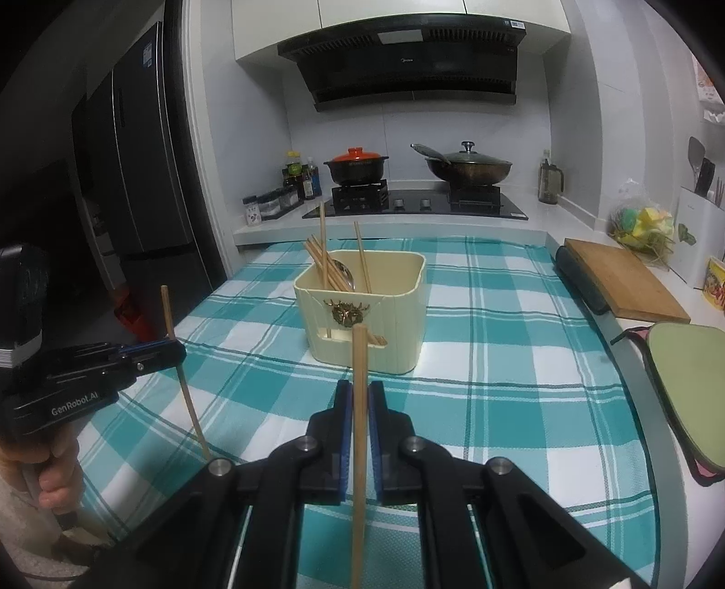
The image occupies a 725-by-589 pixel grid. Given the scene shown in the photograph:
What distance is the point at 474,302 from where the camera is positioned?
491mm

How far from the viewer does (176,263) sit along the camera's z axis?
1.022 meters

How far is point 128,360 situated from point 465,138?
1338 mm

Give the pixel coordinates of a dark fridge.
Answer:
(134, 171)

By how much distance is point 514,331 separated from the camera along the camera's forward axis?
1.331 feet

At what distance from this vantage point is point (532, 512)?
0.145 ft

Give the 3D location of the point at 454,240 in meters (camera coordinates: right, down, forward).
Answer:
(0.257, -0.153, 0.745)

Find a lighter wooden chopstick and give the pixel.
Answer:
(359, 359)

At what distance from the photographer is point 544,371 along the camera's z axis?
1.062ft

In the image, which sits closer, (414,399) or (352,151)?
(414,399)

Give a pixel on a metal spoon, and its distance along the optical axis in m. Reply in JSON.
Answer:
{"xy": [345, 274], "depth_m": 0.441}

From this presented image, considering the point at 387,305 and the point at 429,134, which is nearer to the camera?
the point at 387,305

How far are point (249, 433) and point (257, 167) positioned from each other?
106.1 centimetres

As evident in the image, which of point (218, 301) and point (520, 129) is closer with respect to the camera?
point (218, 301)

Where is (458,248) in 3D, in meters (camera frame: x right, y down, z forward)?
(0.255, -0.125, 0.709)

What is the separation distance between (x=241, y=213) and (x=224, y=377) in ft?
2.530

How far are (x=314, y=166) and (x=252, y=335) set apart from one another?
104.9cm

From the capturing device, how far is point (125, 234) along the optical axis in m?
1.054

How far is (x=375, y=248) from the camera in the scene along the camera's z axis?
75.6cm

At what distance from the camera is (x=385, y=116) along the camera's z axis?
109.9 cm
